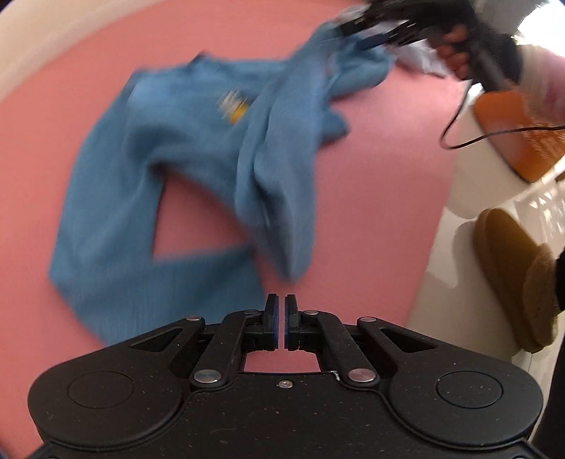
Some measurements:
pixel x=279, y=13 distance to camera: 42.0 centimetres
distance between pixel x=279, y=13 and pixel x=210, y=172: 49.6 centimetres
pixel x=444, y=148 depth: 31.6 centimetres
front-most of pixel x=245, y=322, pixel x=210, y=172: Pixel x=245, y=322
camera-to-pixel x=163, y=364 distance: 6.2 centimetres
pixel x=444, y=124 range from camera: 34.4 centimetres
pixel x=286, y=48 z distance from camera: 35.0 centimetres
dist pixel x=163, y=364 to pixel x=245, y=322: 4.0 centimetres
